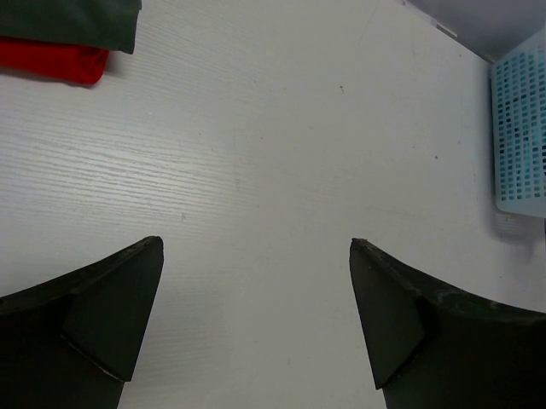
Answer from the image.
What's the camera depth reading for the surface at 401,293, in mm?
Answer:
That's 91 mm.
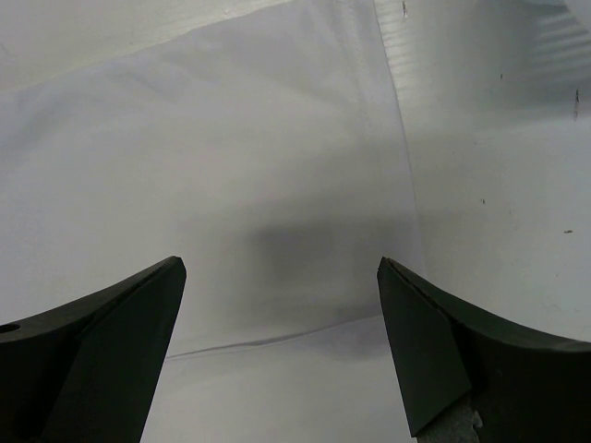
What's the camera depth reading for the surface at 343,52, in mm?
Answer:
That's 186 mm.
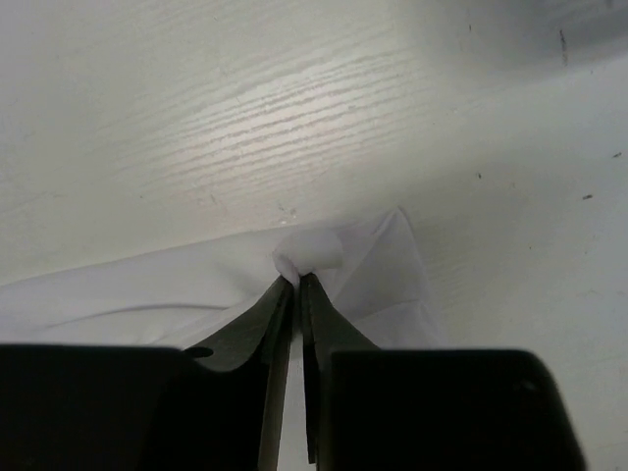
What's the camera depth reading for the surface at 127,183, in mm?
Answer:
That's 196 mm.
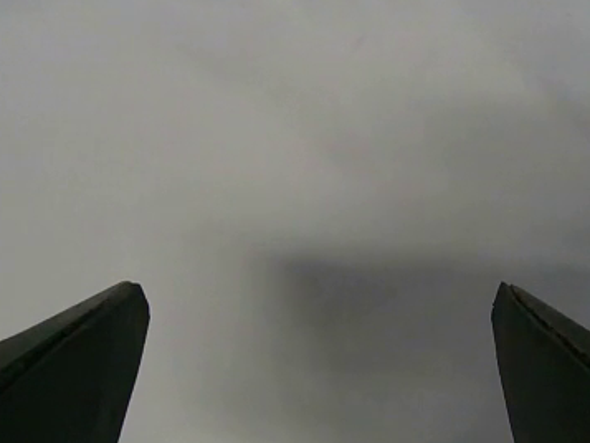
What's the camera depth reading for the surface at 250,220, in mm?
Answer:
That's 212 mm.
